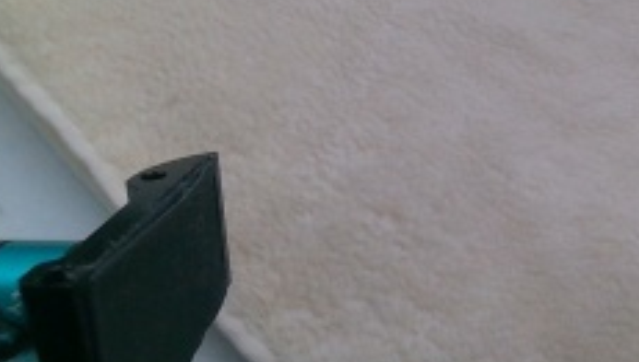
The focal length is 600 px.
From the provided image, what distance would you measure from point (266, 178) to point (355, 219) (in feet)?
0.095

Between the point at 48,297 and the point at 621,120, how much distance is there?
178 mm

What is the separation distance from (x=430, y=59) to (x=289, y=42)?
0.049 metres

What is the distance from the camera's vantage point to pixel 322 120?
0.624ft

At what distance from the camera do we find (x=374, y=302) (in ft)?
0.518

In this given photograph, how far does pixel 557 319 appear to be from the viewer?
153 millimetres

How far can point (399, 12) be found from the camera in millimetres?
216

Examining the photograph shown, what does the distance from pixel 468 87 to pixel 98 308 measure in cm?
15.4

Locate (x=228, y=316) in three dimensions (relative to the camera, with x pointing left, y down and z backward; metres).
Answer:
(0.022, 0.034, -0.158)

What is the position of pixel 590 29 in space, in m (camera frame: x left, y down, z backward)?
(-0.101, -0.057, -0.210)

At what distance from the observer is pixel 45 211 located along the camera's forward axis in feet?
0.580

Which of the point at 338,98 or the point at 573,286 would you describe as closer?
the point at 573,286

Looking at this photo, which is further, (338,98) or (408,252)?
(338,98)

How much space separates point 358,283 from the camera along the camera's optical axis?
0.161m

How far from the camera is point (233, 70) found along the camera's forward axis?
0.203 metres

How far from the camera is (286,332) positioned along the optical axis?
0.508ft

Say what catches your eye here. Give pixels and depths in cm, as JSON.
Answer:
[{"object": "cloth", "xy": [518, 100], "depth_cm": 19.2}]

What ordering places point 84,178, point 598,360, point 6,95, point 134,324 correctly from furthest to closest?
point 6,95, point 84,178, point 598,360, point 134,324
